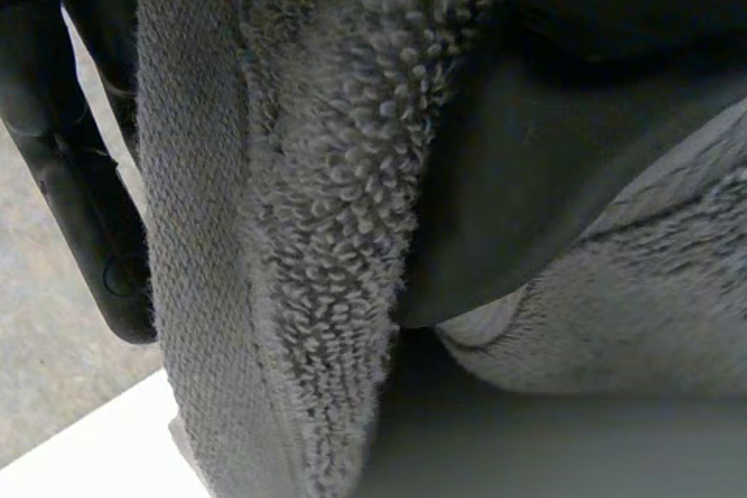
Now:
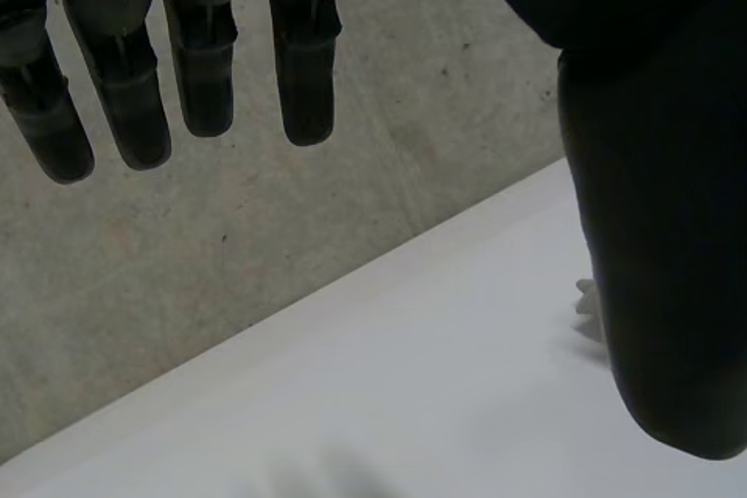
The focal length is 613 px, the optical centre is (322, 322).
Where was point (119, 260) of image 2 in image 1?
[48, 280]
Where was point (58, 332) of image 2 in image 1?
out of view
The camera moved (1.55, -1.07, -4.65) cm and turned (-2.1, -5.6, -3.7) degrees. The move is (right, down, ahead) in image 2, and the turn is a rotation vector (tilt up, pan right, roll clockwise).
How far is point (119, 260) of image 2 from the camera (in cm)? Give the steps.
In image 1: (48, 280)
Lens distortion: small
Corrected for the turn = (48, 280) rotated by (2.1, 5.6, 3.7) degrees = (120, 244)
Parallax in y = 244 - 260 = -16 px
Pixels from centre = 244 - 322 = -78 px
Depth = (focal length × move down - pixels from centre × move ahead) / parallax = (613 × (-1.07) - (-78) × (-4.65)) / (-16) = (-655.91 - 362.7) / (-16) = -1018.61 / (-16) = 63.7 cm
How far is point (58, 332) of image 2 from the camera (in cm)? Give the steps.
In image 1: out of view, so can't triangulate
Depth ≈ 64.0 cm
